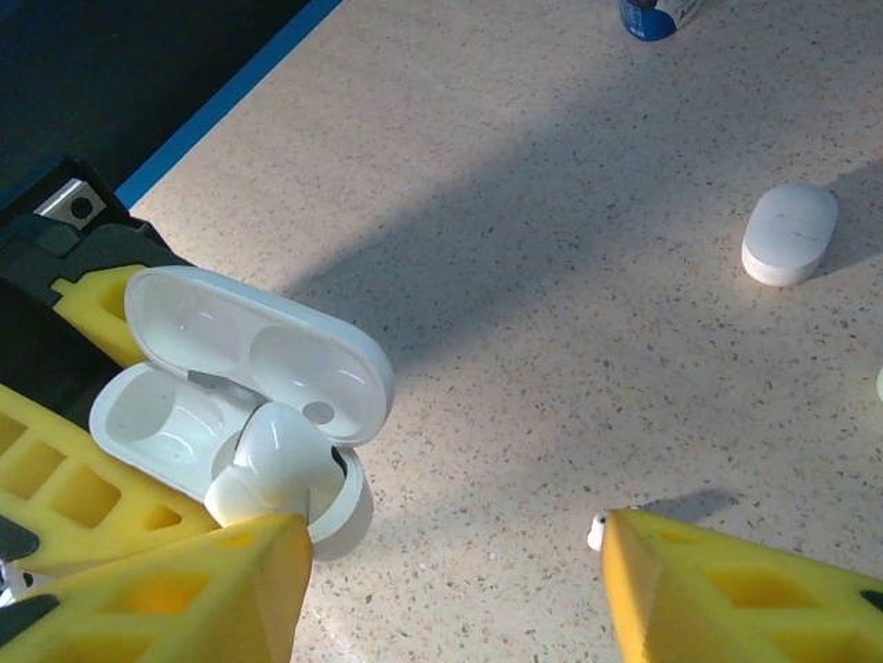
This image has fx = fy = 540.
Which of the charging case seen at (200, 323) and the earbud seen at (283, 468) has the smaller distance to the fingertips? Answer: the earbud
